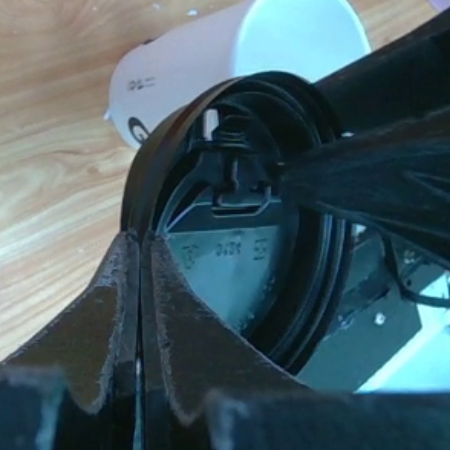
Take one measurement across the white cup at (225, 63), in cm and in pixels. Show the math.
True size ≈ 13.0 cm
Endpoints: (109, 117), (350, 6)
Size in the image = sqrt((350 - 109)^2 + (117 - 6)^2) = 265 px
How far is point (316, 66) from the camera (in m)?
0.288
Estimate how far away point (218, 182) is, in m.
0.181
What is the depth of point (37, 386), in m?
0.033
